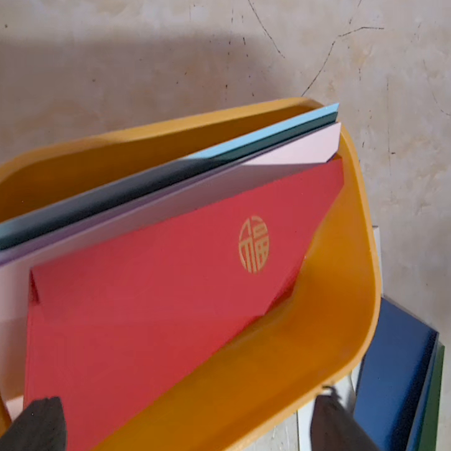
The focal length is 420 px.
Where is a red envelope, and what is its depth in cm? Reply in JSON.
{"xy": [138, 306], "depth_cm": 18.7}
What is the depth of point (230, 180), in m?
0.21
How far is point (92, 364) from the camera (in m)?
0.18
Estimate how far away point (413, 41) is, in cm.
42.2
